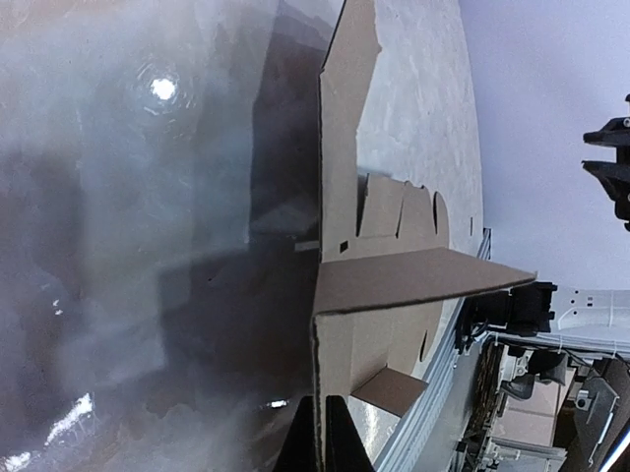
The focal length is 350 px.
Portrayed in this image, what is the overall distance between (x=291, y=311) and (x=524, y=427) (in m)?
3.983

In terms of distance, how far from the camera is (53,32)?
6.9cm

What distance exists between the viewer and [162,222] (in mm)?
110

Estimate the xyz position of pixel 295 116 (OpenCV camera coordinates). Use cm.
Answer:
(-1.0, -5.8, 16.1)

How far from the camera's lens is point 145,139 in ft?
0.333

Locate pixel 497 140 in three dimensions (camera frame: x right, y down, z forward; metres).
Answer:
(0.357, -0.190, 0.604)

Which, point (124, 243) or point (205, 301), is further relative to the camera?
point (205, 301)

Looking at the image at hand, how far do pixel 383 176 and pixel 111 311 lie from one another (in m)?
0.193

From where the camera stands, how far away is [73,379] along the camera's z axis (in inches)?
3.30

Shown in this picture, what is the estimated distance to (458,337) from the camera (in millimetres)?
495

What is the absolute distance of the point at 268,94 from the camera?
0.476ft

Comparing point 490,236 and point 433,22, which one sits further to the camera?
point 490,236

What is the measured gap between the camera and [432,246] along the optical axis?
0.334 metres

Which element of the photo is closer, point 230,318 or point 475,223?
point 230,318

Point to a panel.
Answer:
(414, 280)

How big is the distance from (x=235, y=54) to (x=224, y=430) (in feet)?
0.534

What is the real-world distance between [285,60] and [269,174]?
5.8 cm

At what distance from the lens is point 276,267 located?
158 mm
